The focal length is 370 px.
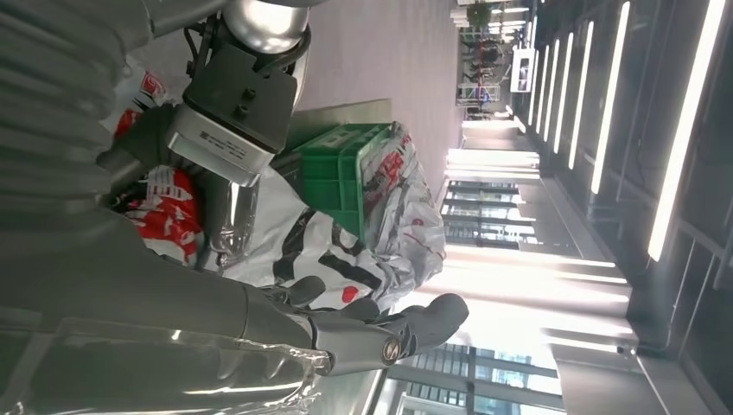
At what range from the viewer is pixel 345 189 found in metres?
0.521
